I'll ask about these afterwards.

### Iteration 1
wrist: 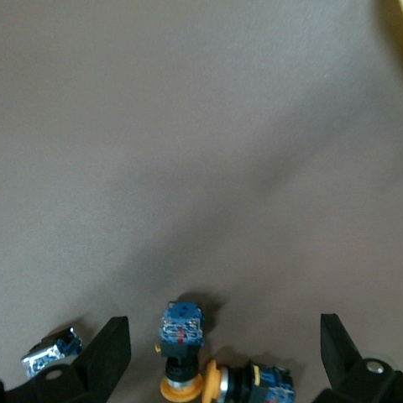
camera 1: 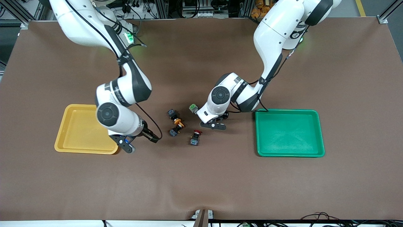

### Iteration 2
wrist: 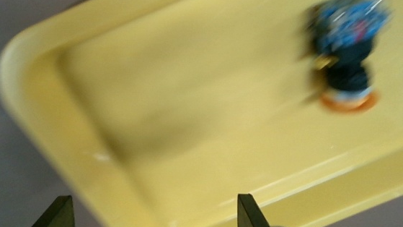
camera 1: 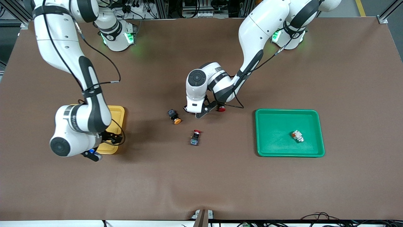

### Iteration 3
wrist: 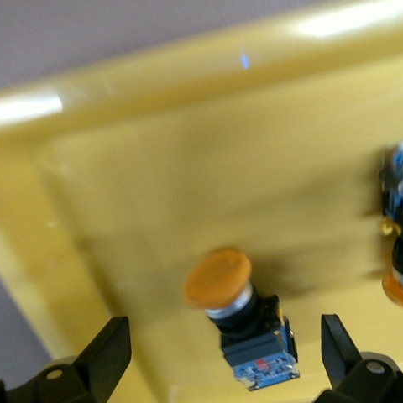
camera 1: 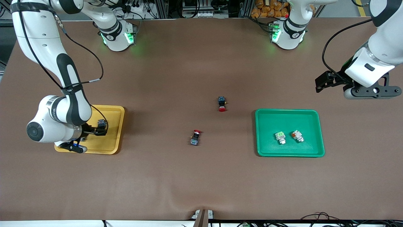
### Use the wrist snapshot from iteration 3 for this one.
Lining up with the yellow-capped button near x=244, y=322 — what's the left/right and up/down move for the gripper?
right 0.9 cm, down 0.3 cm

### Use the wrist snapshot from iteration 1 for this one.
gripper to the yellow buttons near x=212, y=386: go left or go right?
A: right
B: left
B

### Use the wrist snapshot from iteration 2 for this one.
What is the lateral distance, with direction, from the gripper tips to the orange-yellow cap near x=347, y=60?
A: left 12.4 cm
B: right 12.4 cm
B

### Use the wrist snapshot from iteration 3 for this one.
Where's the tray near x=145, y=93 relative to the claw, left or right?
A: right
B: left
B

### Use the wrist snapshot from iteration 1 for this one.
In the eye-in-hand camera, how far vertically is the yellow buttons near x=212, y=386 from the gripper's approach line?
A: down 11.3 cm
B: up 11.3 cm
A

